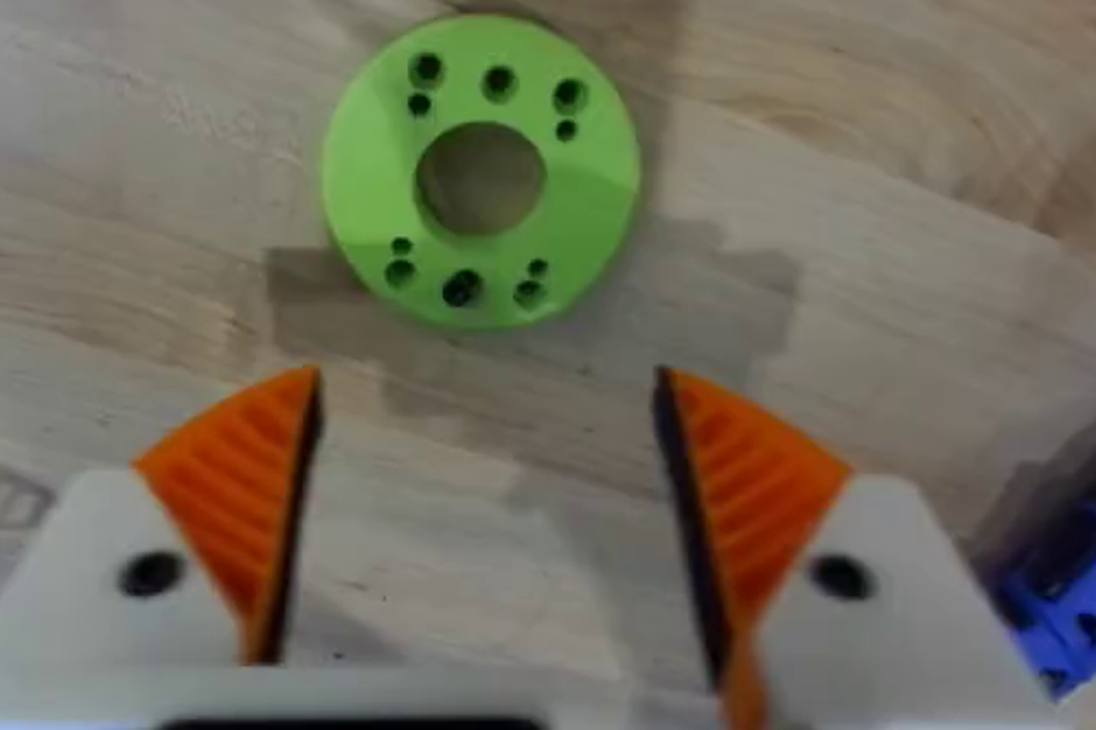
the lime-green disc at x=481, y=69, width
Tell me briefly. I'd put it at 3.4 inches.
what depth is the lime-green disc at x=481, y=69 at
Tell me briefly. Depth: 8.2 inches.
